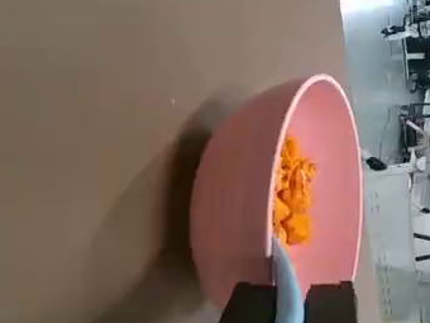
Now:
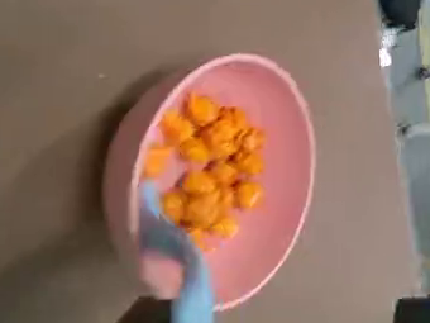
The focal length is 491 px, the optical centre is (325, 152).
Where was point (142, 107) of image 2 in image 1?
[243, 127]
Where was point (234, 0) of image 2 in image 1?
[262, 28]
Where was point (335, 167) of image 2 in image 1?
hidden
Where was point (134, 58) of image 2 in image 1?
[197, 82]
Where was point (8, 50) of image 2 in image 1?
[100, 62]
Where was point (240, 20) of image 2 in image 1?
[267, 50]
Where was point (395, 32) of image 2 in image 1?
hidden
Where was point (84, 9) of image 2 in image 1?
[160, 23]
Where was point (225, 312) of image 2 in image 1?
out of view
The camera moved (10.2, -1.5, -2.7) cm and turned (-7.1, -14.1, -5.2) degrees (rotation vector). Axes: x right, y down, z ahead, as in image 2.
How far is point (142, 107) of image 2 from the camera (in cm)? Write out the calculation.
Same point in image 1: (243, 127)
Lens distortion: small
Without the rotation = (243, 127) rotated by (7.1, 14.1, 5.2) degrees = (370, 64)
Parallax in x = 370 - 142 = 228 px
Pixels from centre = 370 - 325 = 45 px
Depth = (focal length * move right - pixels from centre * move ahead) / parallax = (491 * 10.2 - 45 * (-2.7)) / 228 = (5008.2 - (-121.5)) / 228 = 5129.7 / 228 = 22.5 cm
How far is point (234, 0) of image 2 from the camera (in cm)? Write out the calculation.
Same point in image 1: (262, 28)
Lens distortion: small
Without the rotation = (262, 28) rotated by (7.1, 14.1, 5.2) degrees = (398, -40)
Parallax in x = 398 - 234 = 164 px
Pixels from centre = 398 - 325 = 73 px
Depth = (focal length * move right - pixels from centre * move ahead) / parallax = (491 * 10.2 - 73 * (-2.7)) / 164 = (5008.2 - (-197.1)) / 164 = 5205.3 / 164 = 31.7 cm
